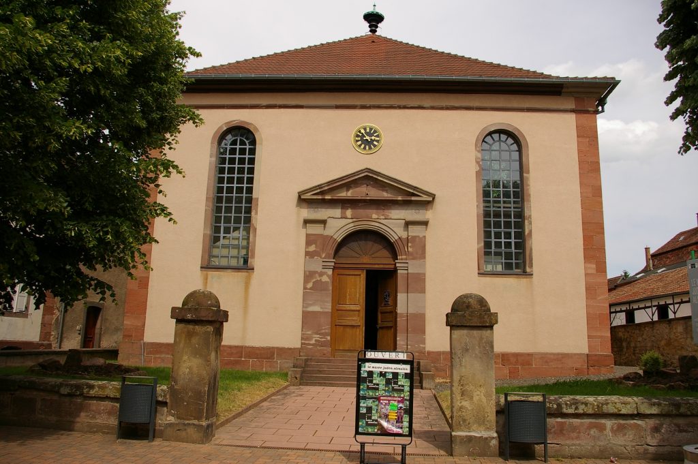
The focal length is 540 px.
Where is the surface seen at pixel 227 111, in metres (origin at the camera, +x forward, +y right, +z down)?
(15.23, -3.44, -3.41)

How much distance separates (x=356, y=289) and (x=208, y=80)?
720 cm

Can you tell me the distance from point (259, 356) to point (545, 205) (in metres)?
8.45

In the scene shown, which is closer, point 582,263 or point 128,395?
point 128,395

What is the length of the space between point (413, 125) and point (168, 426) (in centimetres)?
1049

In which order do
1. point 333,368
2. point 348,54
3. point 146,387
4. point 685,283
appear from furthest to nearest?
point 685,283, point 348,54, point 333,368, point 146,387

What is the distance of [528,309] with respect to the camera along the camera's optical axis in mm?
13641

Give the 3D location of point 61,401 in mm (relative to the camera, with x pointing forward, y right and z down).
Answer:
(7344, -3927, 2314)

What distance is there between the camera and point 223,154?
15.2 meters

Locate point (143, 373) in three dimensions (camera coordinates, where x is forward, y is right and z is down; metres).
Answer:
(11.03, -4.21, 2.89)

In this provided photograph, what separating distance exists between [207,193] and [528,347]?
30.6ft

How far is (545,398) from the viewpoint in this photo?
626cm

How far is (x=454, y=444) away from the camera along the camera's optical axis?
6.35m

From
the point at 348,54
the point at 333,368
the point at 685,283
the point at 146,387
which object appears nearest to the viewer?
the point at 146,387

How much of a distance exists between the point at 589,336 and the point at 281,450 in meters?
9.77

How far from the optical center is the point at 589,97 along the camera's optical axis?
584 inches

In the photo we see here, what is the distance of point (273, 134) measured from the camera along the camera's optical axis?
15008 millimetres

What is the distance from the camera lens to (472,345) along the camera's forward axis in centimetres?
647

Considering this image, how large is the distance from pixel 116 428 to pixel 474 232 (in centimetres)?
980

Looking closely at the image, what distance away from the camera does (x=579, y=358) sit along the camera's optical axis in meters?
13.4

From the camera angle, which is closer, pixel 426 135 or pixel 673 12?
pixel 673 12

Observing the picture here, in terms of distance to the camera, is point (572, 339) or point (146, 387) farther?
point (572, 339)

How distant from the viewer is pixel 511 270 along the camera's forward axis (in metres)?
14.1
